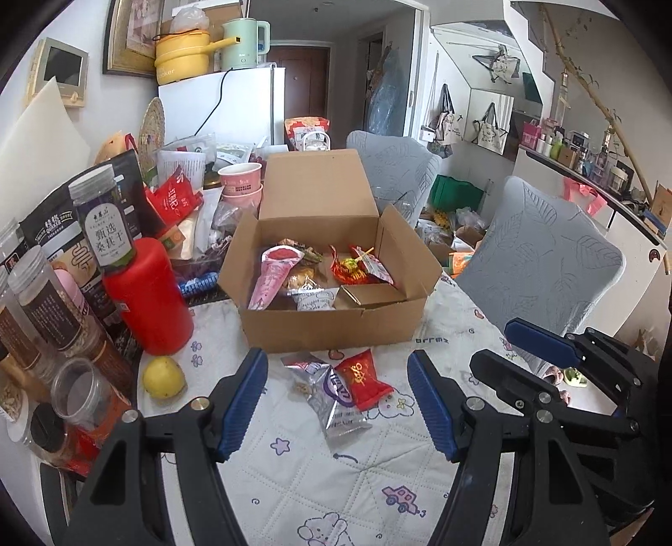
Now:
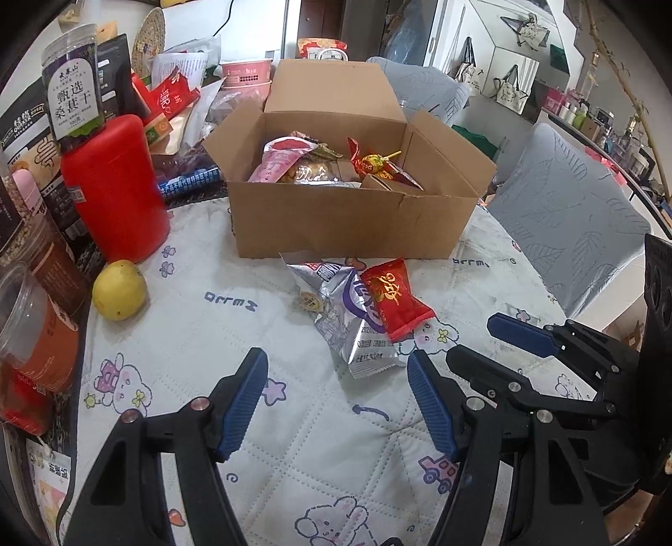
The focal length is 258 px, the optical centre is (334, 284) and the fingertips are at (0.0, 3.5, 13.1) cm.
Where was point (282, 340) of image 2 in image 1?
[286, 412]
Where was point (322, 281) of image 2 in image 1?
[309, 375]
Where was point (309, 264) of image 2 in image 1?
[300, 364]
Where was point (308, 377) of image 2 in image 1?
[304, 436]
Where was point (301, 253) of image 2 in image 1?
[294, 353]
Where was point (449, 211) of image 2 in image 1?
[403, 312]
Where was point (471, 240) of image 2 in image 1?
[433, 320]
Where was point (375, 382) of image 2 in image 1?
[348, 438]
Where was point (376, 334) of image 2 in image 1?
[345, 409]
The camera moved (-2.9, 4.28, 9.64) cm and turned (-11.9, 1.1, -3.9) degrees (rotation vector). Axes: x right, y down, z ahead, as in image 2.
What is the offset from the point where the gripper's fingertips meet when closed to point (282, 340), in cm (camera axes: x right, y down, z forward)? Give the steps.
Same point in image 1: (286, 412)
Lens distortion: too large to triangulate
Estimated depth ≈ 19.8 cm
Right of the camera = (x - centre x) · depth / focal length = (282 - 334) · 19.8 / 258 = -4.0 cm
Down from the camera = (y - centre y) · depth / focal length = (340 - 284) · 19.8 / 258 = 4.3 cm
From the fingertips = (right, down, depth) - fingertips = (-4.0, 4.3, 19.8) - (0.0, 3.5, 13.1) = (-4.0, 0.8, 6.7) cm
Between the fingers? no
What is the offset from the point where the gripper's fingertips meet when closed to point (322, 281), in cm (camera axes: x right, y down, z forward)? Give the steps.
Same point in image 1: (309, 375)
Lens distortion: too large to triangulate
Estimated depth ≈ 18.9 cm
Right of the camera = (x - centre x) · depth / focal length = (322 - 334) · 18.9 / 258 = -0.9 cm
Down from the camera = (y - centre y) · depth / focal length = (281 - 284) · 18.9 / 258 = -0.2 cm
From the fingertips = (right, down, depth) - fingertips = (-0.9, -0.2, 18.9) - (0.0, 3.5, 13.1) = (-0.9, -3.7, 5.8) cm
Between the fingers? no
